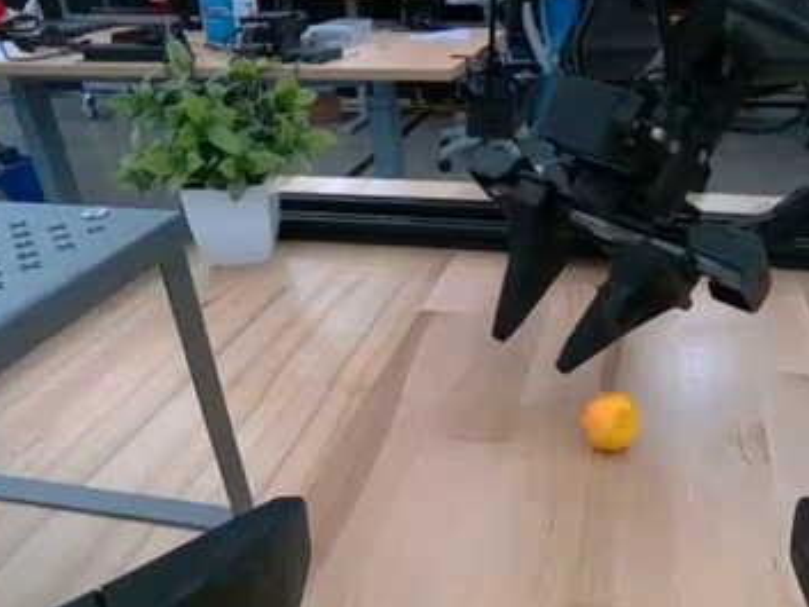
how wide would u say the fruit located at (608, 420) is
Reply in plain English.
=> 31 mm, roughly.
